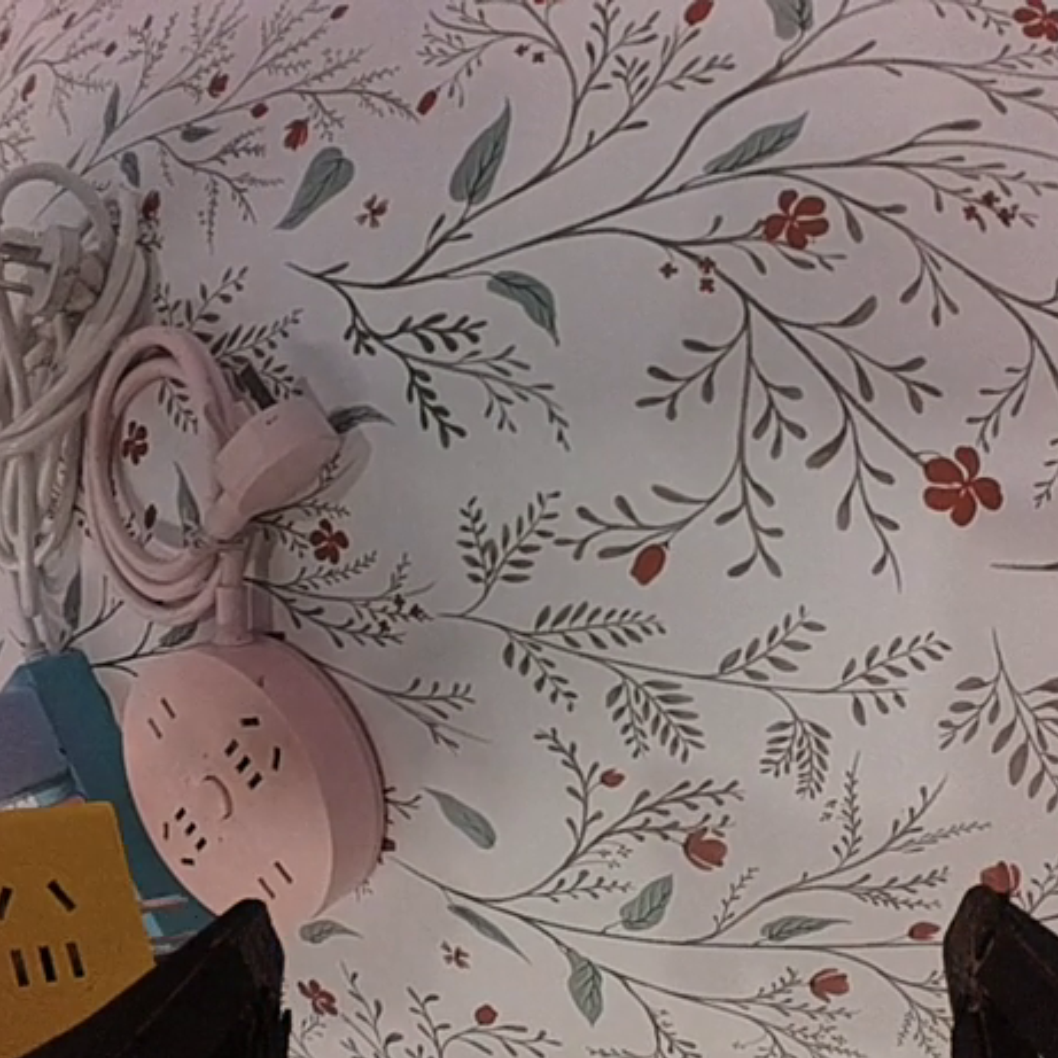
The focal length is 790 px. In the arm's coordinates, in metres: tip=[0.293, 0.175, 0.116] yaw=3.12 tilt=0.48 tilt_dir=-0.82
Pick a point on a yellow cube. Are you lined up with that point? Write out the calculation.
Yellow cube: at (17, 935)
Where the gripper would land: (755, 715)
Gap right in the image ≈ -0.120 m
Gap up in the image ≈ -0.027 m
Image right, in the arm's axes = (cos(yaw), sin(yaw)) = (cos(3.12), sin(3.12)) = (-1.000, 0.022)
Image up, in the arm's axes = (-sin(yaw), cos(yaw)) = (-0.022, -1.000)
Move = gap right · image right + gap up · image up = -0.120 · (-1.000, 0.022) + (-0.027) · (-0.022, -1.000) = (0.121, 0.024) m
New position = tip + move = (0.293, 0.175) + (0.121, 0.024) = (0.414, 0.199) m
Distance to move = √(0.121² + 0.024²) = 0.123 m
Lined up (within 0.02 m)? 0.123 ≥ 0.02, so no
